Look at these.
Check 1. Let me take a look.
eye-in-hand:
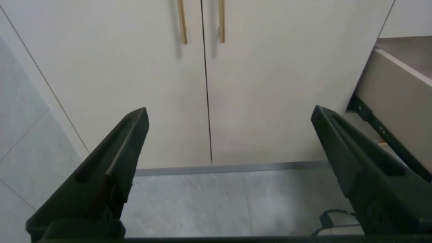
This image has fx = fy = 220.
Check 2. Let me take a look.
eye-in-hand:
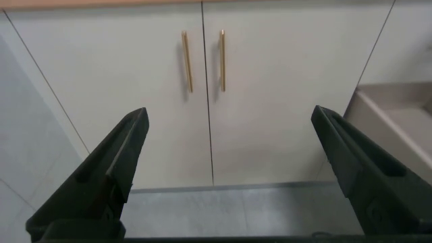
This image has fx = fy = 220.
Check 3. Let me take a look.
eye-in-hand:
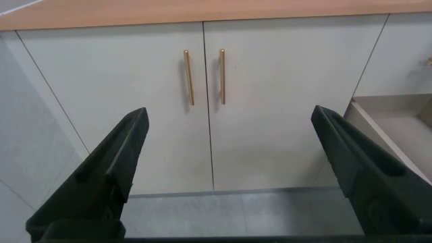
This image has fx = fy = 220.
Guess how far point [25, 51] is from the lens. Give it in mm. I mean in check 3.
496 mm.
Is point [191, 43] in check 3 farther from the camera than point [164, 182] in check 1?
No.
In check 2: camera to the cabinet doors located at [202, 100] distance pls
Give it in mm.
598 mm.
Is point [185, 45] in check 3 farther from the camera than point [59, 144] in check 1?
No.
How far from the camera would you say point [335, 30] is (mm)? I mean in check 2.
488 mm.
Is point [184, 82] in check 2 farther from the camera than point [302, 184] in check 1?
No.
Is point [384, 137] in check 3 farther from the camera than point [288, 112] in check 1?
No.
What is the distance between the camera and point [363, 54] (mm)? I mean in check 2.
529 mm.
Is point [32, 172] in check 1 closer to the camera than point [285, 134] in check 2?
Yes.
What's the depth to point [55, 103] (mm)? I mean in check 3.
584 mm.
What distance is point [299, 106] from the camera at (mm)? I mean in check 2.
621 mm.
